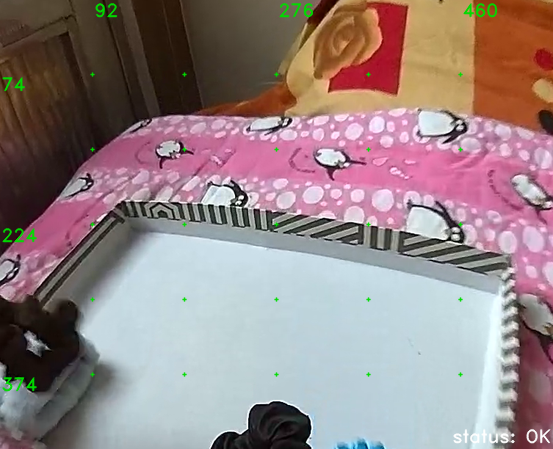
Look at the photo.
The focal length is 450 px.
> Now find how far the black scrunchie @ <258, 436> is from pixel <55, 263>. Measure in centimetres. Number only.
33.9
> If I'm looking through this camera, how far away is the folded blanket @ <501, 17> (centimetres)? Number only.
48.5
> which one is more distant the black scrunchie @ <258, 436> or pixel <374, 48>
pixel <374, 48>
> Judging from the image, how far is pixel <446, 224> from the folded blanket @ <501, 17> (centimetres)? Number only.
33.4
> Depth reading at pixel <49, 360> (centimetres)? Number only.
17.0
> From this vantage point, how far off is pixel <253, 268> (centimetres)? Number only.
34.7
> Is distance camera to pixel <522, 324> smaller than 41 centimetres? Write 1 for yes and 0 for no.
1
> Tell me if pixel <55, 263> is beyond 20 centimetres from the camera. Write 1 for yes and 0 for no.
1
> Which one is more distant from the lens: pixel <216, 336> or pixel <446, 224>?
pixel <446, 224>
